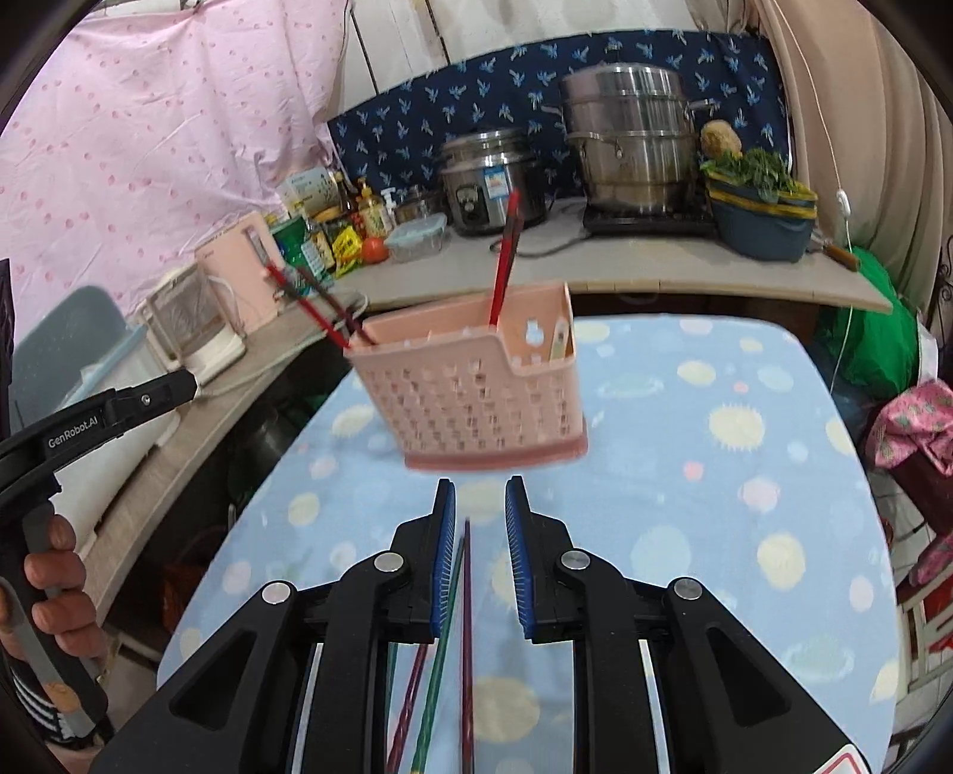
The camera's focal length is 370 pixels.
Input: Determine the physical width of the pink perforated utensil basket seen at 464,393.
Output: approx. 17.6 centimetres
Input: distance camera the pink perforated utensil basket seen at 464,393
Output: approx. 29.5 centimetres
